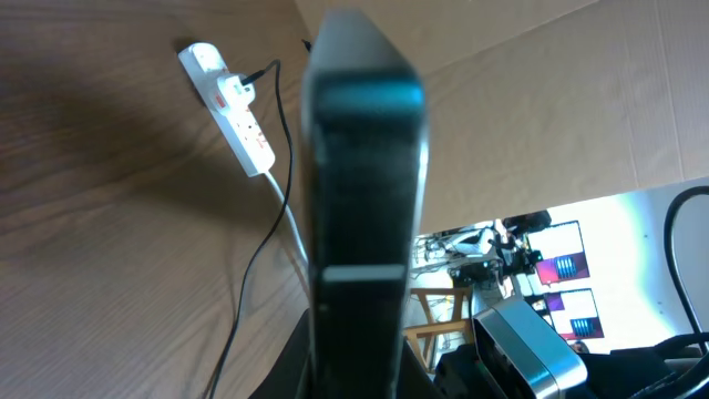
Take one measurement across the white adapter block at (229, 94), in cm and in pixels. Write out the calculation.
Physical span: about 20.3 cm
Edges: (198, 43), (271, 165)
Span in the image = sqrt((271 - 198)^2 + (165 - 43)^2) = 142 px
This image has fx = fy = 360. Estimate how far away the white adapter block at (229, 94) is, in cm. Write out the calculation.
Distance from the camera = focal length * physical span / span in the image = 360 * 20.3 / 142 = 51.5 cm
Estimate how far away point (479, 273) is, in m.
2.367
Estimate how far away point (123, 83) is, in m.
0.426
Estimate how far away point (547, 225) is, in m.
2.744
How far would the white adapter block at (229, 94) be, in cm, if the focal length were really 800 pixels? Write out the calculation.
Distance from the camera = focal length * physical span / span in the image = 800 * 20.3 / 142 = 114.4 cm
